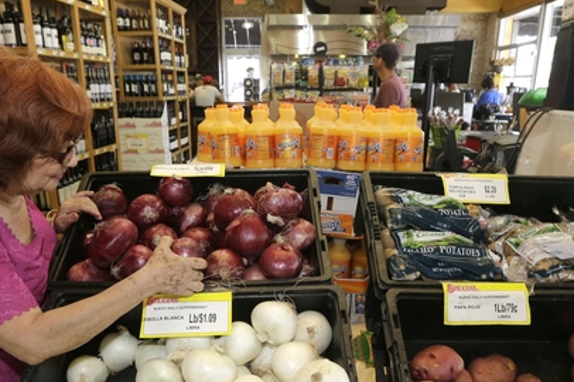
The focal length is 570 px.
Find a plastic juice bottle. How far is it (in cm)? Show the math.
Pixel: (289, 139)
Opposite edges: (286, 103), (290, 167)
Span in pixels = √((290 − 286)² + (167 − 103)²) = 64 px
Real span ≈ 18.2 cm
Distance from the camera = focal length × real span ÷ span in pixels = 570 × 18.2 ÷ 64 = 162.1 cm
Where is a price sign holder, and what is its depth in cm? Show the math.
Pixel: (187, 316)
Opposite edges: (143, 319), (231, 311)
Span in pixels = √((231 − 143)² + (319 − 311)²) = 88 px
Real span ≈ 13.8 cm
Distance from the camera = focal length × real span ÷ span in pixels = 570 × 13.8 ÷ 88 = 89.4 cm
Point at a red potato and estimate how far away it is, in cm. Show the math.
Pixel: (436, 365)
Opposite edges: (410, 367), (463, 362)
Span in pixels = √((463 − 410)² + (367 − 362)²) = 53 px
Real span ≈ 8.7 cm
Distance from the camera = focal length × real span ÷ span in pixels = 570 × 8.7 ÷ 53 = 93.6 cm
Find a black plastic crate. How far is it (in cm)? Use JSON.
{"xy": [518, 204], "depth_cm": 130.2}
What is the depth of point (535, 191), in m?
1.294
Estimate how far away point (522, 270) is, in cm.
101.4
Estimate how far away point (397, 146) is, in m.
1.556
